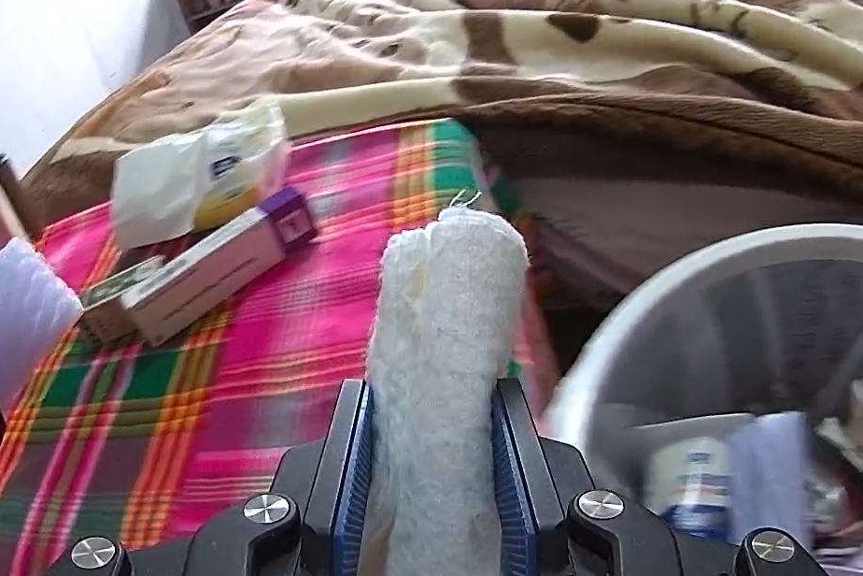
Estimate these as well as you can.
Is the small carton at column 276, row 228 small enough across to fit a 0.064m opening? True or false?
true
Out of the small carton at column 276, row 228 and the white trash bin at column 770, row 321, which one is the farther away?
small carton
